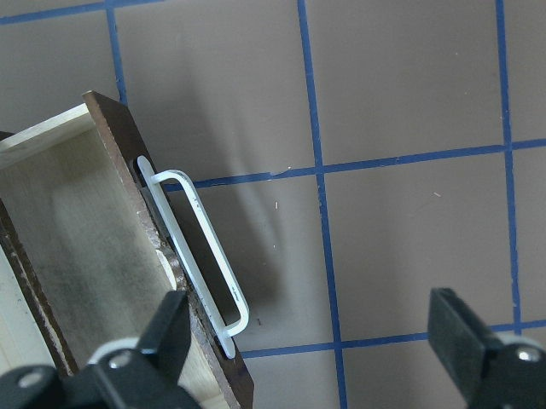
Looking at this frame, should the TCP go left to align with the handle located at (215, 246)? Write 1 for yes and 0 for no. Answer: 1
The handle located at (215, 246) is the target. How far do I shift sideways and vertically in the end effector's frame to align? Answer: 74 millimeters left / 42 millimeters down.
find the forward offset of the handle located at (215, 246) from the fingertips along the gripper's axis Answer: 196 millimeters forward.
